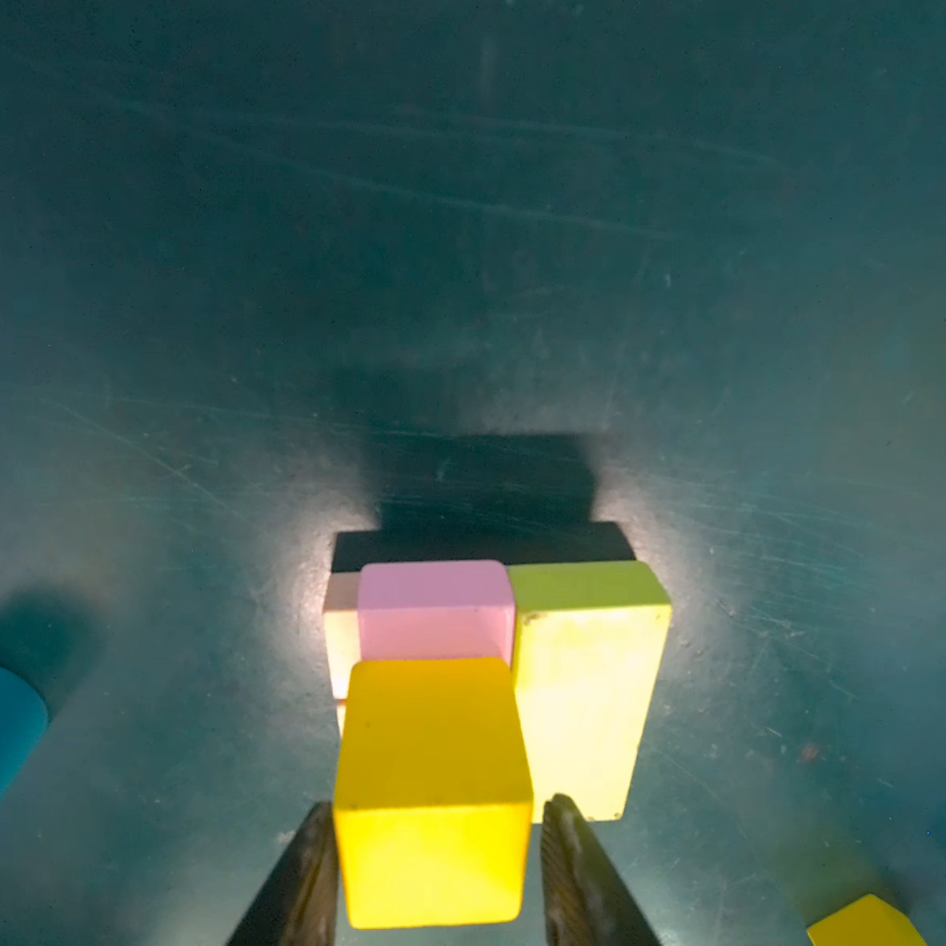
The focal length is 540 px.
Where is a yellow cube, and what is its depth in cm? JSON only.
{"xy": [434, 784], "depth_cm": 8.4}
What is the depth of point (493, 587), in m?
0.107
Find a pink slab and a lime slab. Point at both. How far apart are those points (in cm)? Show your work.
Pink slab: at (434, 608), depth ~ 10.2 cm
Lime slab: at (587, 692), depth ~ 11.4 cm
Gap across the image ~ 3.7 cm
Depth gap = 11.4 - 10.2 = 1.2 cm
Distance = sqrt(gap across the image**2 + depth gap**2) = sqrt(3.7**2 + 1.2**2) = 3.9 cm
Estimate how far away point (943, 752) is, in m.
0.171
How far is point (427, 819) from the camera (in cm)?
8.1
